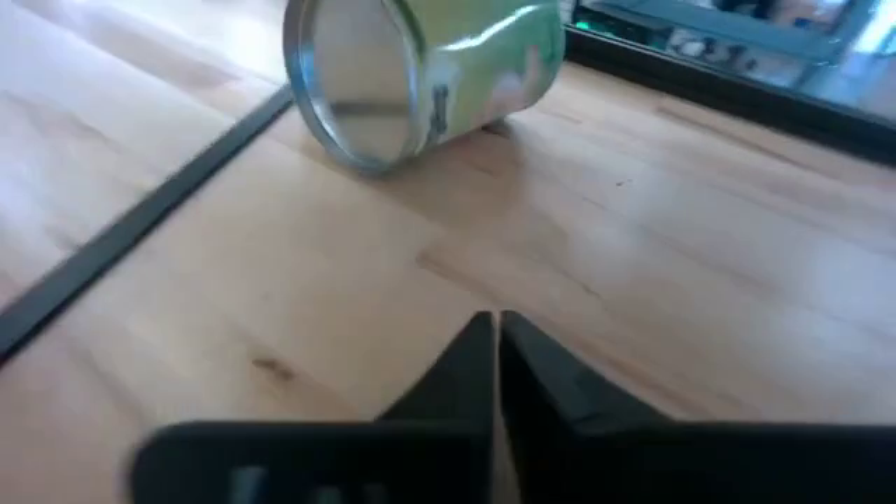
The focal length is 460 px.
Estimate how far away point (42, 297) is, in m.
0.119
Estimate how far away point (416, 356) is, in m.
0.118
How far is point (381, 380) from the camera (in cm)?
11.1
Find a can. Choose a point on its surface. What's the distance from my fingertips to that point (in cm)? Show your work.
Where the fingertips would meet: at (498, 333), depth ≈ 10.9 cm
Can: at (412, 70), depth ≈ 13.8 cm
Ahead = object depth - fingertip depth = 13.8 - 10.9 = 2.9 cm
Right of the fingertips ≈ -2.3 cm
Down from the fingertips ≈ -7.5 cm
Distance = √(ahead² + right² + down²) = √(2.9² + (-2.3)² + (-7.5)²) = 8.4 cm
